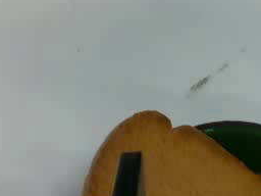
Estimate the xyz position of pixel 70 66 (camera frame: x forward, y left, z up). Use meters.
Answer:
(0.553, 0.053, 0.029)

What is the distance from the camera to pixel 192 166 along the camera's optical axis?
41.6 centimetres

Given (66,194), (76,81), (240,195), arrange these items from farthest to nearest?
(76,81) → (66,194) → (240,195)

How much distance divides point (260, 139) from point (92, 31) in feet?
0.690

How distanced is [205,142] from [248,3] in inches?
7.47

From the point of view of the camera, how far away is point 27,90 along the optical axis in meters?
0.545

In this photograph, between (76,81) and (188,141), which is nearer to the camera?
(188,141)

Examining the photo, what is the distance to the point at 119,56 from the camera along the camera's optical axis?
551mm

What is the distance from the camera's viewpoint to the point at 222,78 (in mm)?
522

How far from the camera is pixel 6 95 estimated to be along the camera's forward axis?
0.546 meters

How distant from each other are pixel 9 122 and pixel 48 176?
0.209 feet

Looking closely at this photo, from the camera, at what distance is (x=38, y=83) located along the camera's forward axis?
1.797 ft

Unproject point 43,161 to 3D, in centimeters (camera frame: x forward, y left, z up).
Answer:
(50.5, 7.0, -5.1)

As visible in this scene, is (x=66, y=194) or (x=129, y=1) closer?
(x=66, y=194)

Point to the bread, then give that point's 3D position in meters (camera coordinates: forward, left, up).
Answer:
(189, 190), at (0.407, -0.039, -0.061)

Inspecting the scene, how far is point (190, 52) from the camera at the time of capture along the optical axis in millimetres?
542

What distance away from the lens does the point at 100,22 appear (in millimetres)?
575

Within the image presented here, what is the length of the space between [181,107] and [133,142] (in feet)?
0.302
